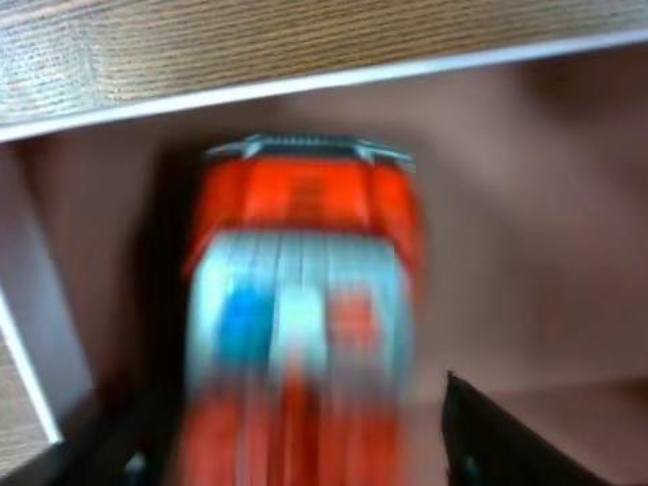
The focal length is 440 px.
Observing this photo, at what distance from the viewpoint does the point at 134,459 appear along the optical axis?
0.077 m

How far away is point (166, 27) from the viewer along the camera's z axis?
0.445ft

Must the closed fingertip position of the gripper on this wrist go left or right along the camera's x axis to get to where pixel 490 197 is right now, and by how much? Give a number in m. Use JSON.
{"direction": "right", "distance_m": 0.063}

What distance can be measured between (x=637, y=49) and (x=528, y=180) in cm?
5.1

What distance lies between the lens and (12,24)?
0.134m

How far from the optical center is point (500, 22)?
0.139 meters

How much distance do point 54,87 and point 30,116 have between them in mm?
14

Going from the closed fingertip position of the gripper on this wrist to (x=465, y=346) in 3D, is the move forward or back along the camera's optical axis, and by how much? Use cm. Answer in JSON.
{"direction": "forward", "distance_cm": 8.0}

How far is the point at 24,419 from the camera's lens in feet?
0.595

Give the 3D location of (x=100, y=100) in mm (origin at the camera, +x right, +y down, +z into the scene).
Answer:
(-74, -47, 142)

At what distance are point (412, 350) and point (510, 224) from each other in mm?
61

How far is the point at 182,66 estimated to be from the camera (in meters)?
0.140

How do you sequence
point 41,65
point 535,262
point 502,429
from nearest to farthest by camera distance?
1. point 502,429
2. point 41,65
3. point 535,262

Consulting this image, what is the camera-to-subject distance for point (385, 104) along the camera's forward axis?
0.145m

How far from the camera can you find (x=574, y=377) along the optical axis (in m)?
0.182

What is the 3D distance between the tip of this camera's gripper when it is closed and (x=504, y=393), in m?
0.122

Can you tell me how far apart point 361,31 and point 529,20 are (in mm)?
53

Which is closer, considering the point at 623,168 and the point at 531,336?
the point at 623,168

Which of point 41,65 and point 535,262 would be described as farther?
point 535,262

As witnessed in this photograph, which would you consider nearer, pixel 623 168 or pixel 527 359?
pixel 623 168

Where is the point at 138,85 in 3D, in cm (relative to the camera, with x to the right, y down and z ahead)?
(-6.1, -5.1, 14.1)

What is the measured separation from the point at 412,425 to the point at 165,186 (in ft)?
0.457

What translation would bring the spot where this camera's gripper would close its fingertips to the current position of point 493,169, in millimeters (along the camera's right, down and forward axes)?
(63, -59, 58)

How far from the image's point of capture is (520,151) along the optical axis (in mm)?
151

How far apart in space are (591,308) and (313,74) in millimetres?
137

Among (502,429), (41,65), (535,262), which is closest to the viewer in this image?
(502,429)

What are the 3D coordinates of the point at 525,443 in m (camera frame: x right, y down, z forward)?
(0.030, 0.030, 0.066)
